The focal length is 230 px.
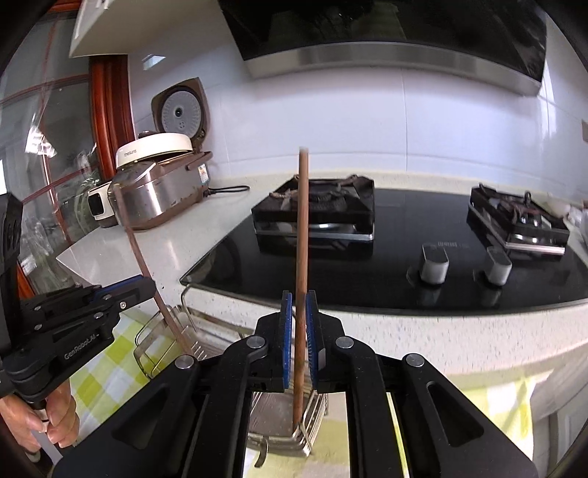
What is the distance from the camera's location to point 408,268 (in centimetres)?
27.6

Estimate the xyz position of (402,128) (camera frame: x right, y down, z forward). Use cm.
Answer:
(31.3, -33.6, 54.9)

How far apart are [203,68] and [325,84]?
0.459 m

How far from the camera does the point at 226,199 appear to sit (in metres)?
0.675

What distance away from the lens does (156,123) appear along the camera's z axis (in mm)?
670

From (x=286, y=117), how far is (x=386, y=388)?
2.383 ft

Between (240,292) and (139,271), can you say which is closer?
(240,292)

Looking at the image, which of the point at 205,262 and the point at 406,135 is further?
the point at 406,135

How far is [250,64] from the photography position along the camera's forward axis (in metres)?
0.487

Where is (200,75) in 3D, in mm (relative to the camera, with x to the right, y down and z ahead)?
(-348, -617, 611)

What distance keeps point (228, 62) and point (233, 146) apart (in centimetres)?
32.1

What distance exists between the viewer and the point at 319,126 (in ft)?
2.045

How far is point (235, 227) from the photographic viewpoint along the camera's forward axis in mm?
474

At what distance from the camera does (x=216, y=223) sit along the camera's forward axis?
1.666 ft

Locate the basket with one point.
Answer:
(305,434)

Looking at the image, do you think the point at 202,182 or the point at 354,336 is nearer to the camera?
the point at 354,336

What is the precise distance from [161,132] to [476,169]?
44.12 inches

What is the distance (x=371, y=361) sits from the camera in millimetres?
67
